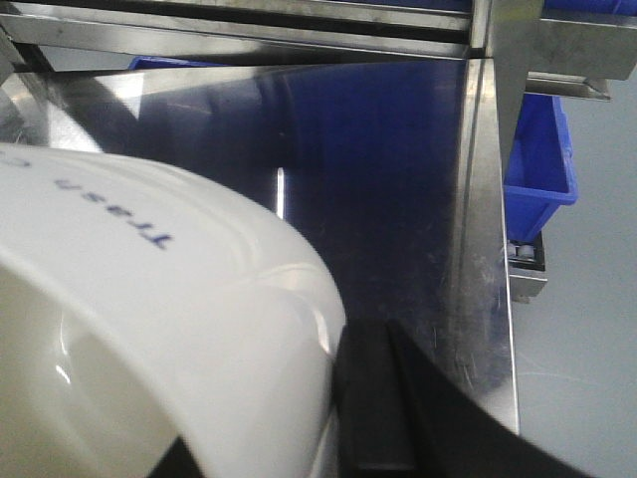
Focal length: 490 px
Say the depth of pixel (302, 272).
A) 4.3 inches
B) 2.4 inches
A)
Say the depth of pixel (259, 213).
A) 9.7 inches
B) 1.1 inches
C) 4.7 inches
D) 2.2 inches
C)
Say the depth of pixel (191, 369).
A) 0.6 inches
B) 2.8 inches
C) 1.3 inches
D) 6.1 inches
B)
